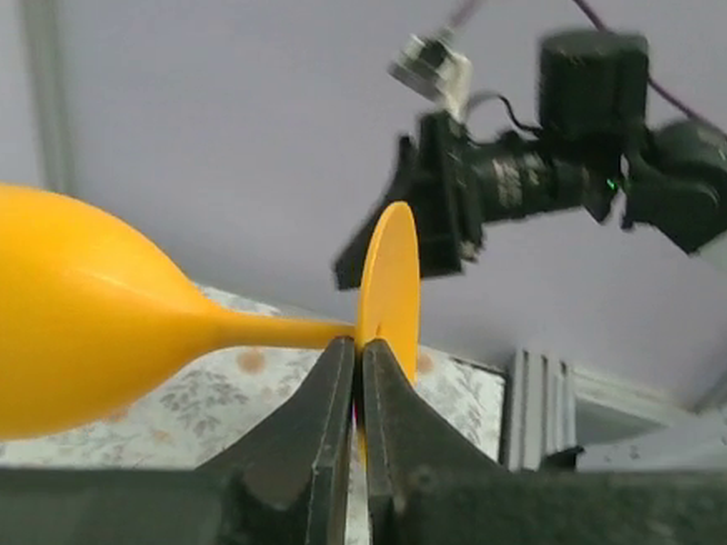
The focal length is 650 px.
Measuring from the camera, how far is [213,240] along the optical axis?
3.244 ft

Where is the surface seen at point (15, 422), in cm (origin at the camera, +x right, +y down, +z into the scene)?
(-9.4, 4.1, 17.6)

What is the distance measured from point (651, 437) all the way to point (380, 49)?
511 mm

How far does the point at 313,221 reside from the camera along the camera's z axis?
928 millimetres

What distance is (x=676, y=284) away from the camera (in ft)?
2.815

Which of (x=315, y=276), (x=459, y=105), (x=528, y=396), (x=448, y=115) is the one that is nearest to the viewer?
(x=448, y=115)

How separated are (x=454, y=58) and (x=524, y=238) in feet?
1.545

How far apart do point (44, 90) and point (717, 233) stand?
82.5 cm

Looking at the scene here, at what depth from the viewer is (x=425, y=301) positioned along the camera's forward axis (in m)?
0.974

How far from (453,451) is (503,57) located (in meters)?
0.709

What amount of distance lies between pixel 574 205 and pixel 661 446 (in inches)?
11.41

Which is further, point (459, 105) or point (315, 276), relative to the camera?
point (315, 276)

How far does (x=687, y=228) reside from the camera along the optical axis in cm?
42.0

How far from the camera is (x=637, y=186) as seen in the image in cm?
41.0

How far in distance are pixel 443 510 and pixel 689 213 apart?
1.423 feet

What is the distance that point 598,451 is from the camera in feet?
2.156

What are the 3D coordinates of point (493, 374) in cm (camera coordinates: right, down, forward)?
(19.2, 15.1, 95.7)

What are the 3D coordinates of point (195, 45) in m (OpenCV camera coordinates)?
(-0.208, -0.282, 0.800)

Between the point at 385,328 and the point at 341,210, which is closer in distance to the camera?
the point at 385,328

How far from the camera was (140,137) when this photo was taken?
2.958ft

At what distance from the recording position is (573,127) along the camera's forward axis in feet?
1.353

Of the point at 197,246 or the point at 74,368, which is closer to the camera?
the point at 74,368

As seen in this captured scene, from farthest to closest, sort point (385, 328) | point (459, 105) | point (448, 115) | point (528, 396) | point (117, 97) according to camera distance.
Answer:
point (528, 396)
point (117, 97)
point (459, 105)
point (448, 115)
point (385, 328)
